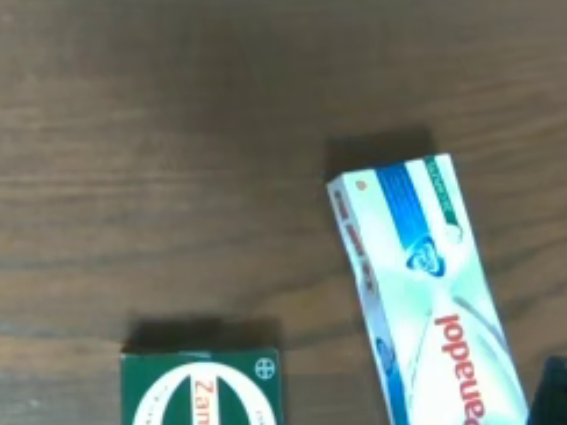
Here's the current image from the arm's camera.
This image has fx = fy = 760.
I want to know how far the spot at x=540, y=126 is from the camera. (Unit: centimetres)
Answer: The camera is 38.8 centimetres from the spot at x=540, y=126.
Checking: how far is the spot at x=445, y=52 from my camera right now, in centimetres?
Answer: Roughly 38.3 centimetres.
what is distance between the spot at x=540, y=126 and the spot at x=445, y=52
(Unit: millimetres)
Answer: Estimated: 58 millimetres.
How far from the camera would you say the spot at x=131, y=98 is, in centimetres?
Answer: That's 33.8 centimetres.
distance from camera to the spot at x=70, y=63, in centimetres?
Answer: Depth: 33.4 centimetres.
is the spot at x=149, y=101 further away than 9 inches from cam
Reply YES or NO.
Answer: YES
